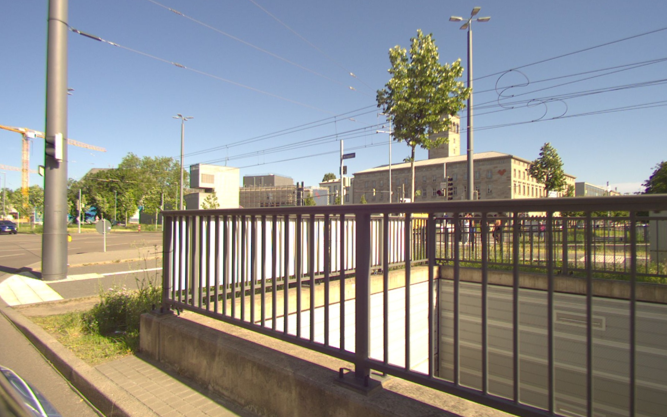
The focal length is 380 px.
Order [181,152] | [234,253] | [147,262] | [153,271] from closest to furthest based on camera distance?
[153,271] → [147,262] → [234,253] → [181,152]

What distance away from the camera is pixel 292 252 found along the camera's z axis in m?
5.02

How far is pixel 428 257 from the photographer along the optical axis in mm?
7780

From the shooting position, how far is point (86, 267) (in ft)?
35.7

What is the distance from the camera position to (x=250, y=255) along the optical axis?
44.7 ft

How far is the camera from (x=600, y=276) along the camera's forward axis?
6163 millimetres

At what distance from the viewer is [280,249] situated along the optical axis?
4815mm

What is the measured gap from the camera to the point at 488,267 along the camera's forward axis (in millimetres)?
7318

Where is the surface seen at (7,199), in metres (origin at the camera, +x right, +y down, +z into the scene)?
(-53.89, -1.39, 62.63)

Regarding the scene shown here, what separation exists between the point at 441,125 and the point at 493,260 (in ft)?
11.4

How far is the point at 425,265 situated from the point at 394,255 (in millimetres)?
1051

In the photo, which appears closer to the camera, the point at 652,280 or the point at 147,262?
the point at 652,280

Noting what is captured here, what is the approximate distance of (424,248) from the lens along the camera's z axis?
7742mm

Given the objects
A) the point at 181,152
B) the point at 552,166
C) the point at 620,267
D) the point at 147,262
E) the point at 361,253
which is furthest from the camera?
the point at 181,152

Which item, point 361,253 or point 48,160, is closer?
point 361,253

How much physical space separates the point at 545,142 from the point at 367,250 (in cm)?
1967

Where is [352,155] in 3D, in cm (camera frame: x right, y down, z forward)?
(78, -205, 1525)

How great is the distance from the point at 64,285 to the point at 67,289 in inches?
26.8

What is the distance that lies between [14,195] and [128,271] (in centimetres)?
6206

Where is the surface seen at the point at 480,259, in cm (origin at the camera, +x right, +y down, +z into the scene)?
(341, 115, 877)

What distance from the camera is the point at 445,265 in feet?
25.4

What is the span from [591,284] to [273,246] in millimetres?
5187

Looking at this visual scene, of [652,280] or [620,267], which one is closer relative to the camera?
[652,280]
